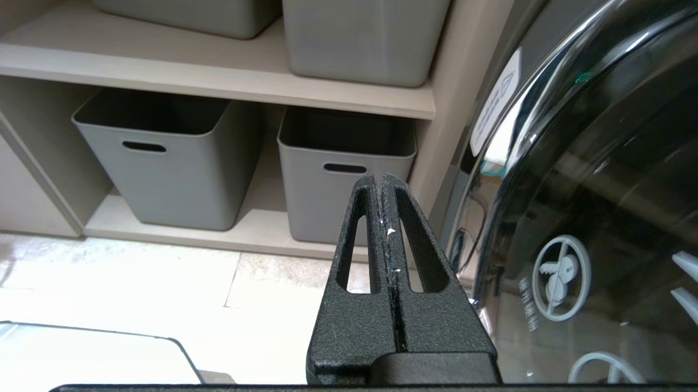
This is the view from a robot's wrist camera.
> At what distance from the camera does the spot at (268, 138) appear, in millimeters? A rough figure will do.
1029 millimeters
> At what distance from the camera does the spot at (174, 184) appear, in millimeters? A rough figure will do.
714 millimeters
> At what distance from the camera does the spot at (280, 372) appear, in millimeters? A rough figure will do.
673 millimeters
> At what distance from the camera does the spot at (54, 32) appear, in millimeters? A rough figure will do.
594 millimeters
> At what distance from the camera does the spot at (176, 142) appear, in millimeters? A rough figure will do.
627 millimeters
